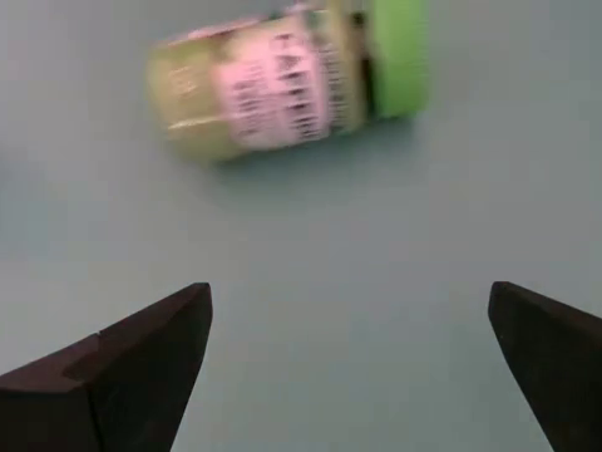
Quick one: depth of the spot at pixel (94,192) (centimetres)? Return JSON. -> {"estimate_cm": 19.6}
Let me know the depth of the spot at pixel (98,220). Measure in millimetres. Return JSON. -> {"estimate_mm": 192}
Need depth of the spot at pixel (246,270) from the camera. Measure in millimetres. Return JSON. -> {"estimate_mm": 171}
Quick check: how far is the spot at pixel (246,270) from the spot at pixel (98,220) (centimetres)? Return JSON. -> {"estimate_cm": 7.8}
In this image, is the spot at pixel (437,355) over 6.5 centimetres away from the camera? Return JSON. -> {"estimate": true}
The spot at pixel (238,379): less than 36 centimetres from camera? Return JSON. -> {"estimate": true}
